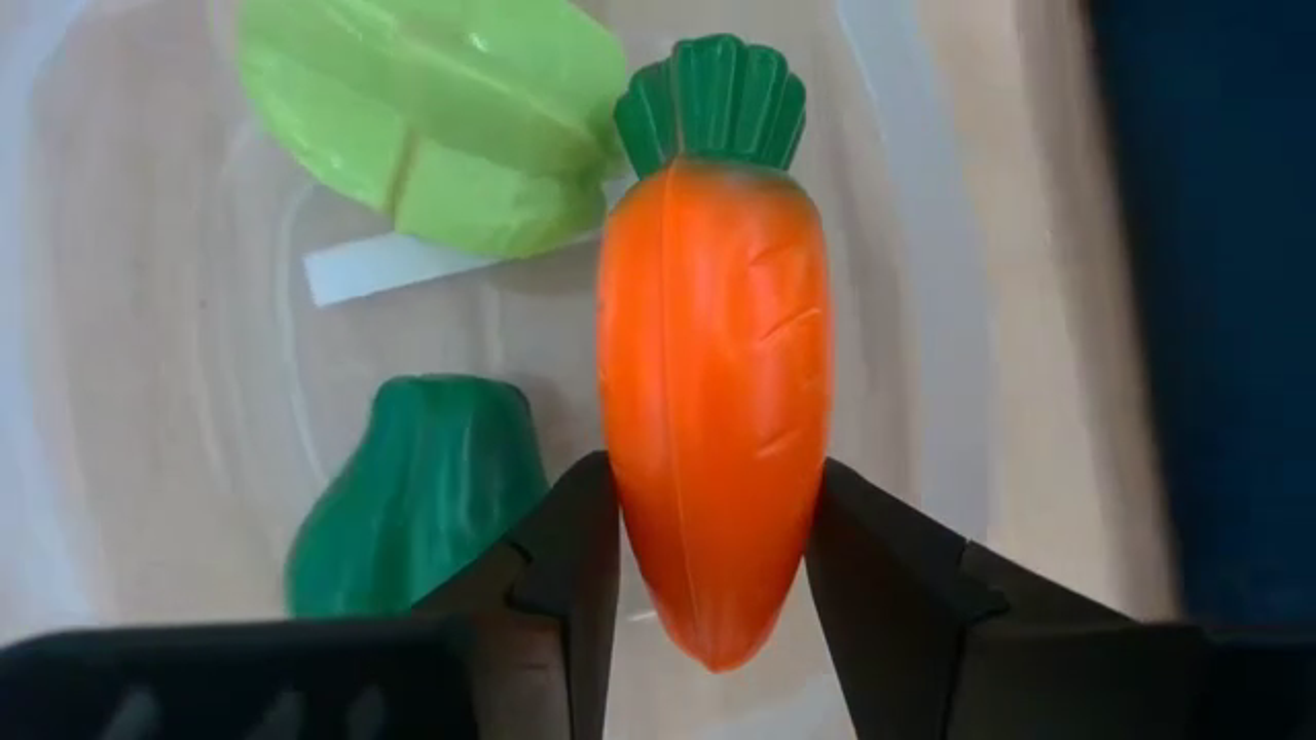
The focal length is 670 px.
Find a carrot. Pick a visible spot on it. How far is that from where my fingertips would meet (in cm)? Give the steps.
Where the fingertips would meet: at (725, 493), depth ≈ 11.0 cm
Carrot: at (712, 412), depth ≈ 9.2 cm
Ahead = object depth - fingertip depth = 9.2 - 11.0 = -1.8 cm
Right of the fingertips ≈ -0.3 cm
Down from the fingertips ≈ -1.4 cm
Total distance = √(ahead² + right² + down²) = √((-1.8)² + (-0.3)² + (-1.4)²) = 2.3 cm
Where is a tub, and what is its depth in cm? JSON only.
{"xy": [144, 371], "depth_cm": 15.5}
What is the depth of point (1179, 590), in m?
0.153
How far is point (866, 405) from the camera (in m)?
0.154
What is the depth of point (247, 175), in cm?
15.2
